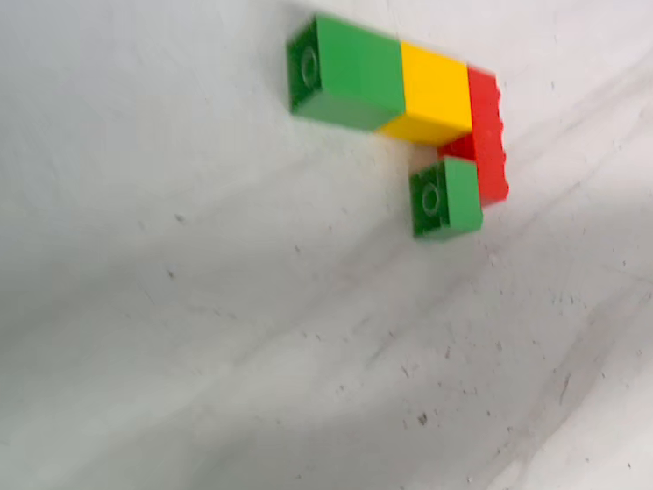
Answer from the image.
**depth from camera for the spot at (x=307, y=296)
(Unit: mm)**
about 277 mm

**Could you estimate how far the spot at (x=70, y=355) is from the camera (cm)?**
about 23.9 cm

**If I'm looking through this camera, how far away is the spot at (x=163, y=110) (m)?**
about 0.265 m

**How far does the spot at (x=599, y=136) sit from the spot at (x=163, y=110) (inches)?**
about 10.9 in

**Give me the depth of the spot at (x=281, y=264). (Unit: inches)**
about 10.8 in

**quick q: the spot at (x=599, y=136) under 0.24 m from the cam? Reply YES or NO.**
NO

